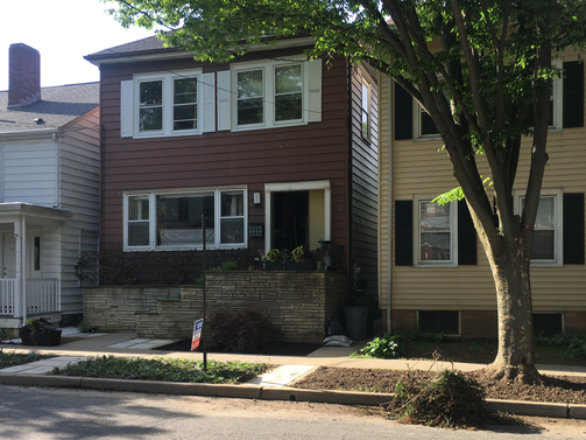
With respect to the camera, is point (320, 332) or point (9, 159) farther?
point (9, 159)

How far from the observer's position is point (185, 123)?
49.7 feet

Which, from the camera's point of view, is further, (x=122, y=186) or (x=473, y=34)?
(x=122, y=186)

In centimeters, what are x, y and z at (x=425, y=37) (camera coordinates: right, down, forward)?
(207, -283, 886)

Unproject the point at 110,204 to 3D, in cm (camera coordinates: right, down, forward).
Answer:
(-496, -41, 1558)

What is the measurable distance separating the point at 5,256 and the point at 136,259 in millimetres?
3933

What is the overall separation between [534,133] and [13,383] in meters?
8.73

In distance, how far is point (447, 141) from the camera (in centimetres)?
821

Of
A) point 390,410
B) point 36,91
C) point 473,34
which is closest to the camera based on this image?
point 390,410

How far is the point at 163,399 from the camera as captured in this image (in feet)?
25.8

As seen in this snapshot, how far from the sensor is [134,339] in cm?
1305

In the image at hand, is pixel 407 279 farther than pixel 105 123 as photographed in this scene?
No

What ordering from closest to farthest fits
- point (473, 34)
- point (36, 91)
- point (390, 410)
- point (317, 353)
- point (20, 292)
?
1. point (390, 410)
2. point (473, 34)
3. point (317, 353)
4. point (20, 292)
5. point (36, 91)

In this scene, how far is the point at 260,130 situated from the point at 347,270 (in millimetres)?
4146

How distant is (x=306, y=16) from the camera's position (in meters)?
8.74

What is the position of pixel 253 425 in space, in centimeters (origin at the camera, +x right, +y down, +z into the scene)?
(-44, 231, 636)

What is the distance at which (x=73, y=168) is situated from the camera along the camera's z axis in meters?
16.0

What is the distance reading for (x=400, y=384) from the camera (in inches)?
275

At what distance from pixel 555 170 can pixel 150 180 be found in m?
9.91

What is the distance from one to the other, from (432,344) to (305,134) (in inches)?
229

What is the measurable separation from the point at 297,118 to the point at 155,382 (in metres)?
7.84

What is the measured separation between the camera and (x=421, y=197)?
12.8m

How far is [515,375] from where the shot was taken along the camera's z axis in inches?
299
